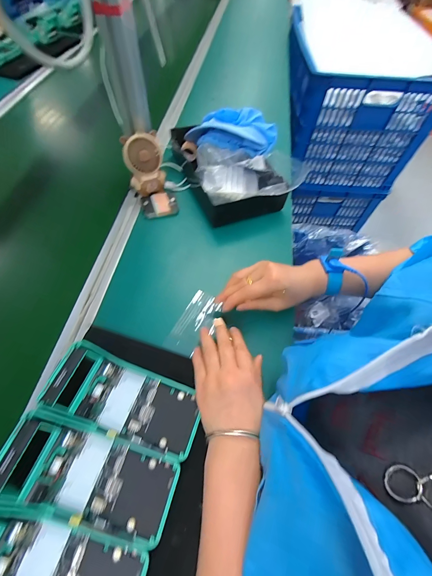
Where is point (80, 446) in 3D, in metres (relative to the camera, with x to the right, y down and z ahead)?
(-0.154, 0.180, 0.301)

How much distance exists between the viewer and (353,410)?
0.693 ft

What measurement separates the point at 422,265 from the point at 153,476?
1.129 ft

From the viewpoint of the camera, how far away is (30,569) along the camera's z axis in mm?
246

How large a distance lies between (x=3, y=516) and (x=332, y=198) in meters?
1.275

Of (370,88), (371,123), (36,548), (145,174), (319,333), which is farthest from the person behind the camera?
(371,123)

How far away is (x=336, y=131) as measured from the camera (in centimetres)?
90.8

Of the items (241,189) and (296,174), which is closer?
(241,189)

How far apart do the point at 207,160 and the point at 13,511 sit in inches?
22.57

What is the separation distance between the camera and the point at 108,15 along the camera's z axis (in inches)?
14.19

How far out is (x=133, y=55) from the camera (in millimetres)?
401

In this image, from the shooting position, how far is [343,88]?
0.779 m

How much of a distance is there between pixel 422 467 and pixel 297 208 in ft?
3.817

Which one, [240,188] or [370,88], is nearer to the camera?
[240,188]

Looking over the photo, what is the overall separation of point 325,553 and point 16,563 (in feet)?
0.950

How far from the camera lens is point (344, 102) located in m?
0.824

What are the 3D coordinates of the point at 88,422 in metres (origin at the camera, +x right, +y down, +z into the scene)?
(-0.143, 0.152, 0.298)

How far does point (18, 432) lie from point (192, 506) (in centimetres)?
19.0

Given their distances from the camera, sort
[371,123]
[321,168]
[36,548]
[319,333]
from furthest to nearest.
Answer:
[321,168] → [371,123] → [319,333] → [36,548]

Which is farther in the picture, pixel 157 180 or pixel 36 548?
pixel 157 180

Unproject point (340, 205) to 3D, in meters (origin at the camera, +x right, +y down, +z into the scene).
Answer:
(0.542, -0.361, 1.153)

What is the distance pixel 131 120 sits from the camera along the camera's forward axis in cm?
47.2

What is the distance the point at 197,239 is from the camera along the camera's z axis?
534 millimetres
